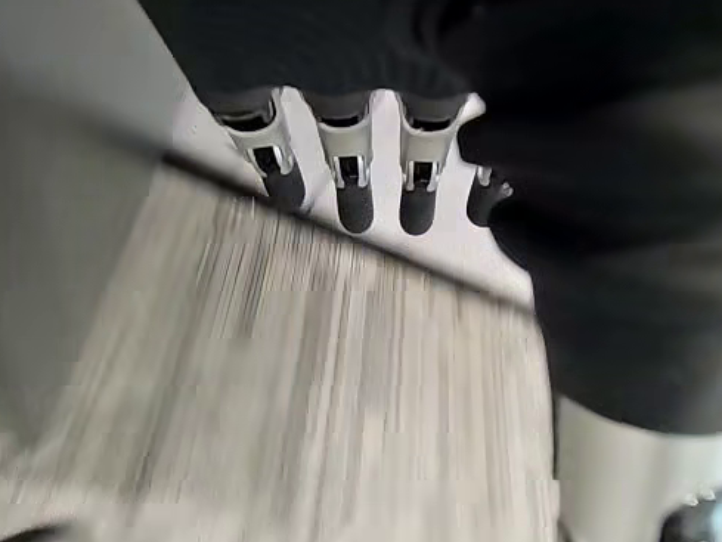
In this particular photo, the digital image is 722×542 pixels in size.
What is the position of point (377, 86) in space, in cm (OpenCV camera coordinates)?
(0.3, -3.2, 8.2)

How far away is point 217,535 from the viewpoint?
1.754 feet

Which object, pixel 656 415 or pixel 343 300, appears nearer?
pixel 656 415

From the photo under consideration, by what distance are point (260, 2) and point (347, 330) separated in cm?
67.1

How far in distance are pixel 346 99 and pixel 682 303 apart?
0.299 feet

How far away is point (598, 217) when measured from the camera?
0.207 feet

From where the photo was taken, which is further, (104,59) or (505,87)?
(104,59)

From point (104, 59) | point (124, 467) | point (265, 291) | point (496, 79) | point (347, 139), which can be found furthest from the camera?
point (265, 291)

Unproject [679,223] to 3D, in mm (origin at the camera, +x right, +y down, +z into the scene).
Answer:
(42, -6, 58)

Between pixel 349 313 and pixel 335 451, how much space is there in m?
0.21

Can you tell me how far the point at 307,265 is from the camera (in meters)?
0.75

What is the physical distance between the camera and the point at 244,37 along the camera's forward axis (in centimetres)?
7.8

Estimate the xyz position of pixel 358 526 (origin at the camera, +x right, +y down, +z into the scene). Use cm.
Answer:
(-0.4, 34.3, 60.3)

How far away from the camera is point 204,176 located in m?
0.73

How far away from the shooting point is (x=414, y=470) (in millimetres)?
669

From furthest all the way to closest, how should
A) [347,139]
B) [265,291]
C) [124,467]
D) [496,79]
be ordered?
1. [265,291]
2. [124,467]
3. [347,139]
4. [496,79]

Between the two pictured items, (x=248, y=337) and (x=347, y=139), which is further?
(x=248, y=337)

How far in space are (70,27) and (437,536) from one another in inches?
27.29

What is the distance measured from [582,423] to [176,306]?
62.6cm

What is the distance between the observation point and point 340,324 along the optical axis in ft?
2.38

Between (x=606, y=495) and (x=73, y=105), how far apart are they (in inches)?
10.77

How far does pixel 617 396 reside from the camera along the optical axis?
7.6cm

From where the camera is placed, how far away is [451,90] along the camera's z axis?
0.264ft
